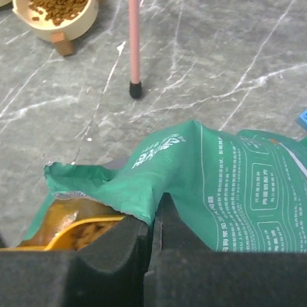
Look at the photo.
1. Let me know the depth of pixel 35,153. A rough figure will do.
503 mm
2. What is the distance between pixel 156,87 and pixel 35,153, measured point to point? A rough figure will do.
213 mm
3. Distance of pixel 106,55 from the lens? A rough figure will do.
532 mm
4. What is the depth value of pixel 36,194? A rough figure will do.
487 mm
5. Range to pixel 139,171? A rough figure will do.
149 mm
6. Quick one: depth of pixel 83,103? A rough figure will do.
515 mm
